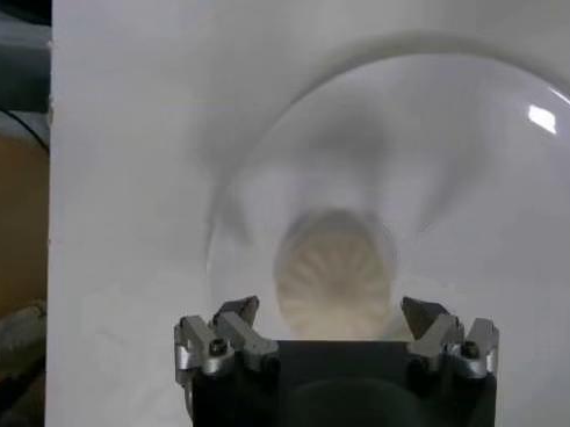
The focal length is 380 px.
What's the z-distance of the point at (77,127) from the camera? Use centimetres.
28.6 cm

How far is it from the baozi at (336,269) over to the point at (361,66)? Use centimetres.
14.4 cm

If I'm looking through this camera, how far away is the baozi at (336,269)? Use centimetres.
27.7 cm

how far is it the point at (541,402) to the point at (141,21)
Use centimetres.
40.9 cm

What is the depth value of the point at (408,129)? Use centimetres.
26.7 cm

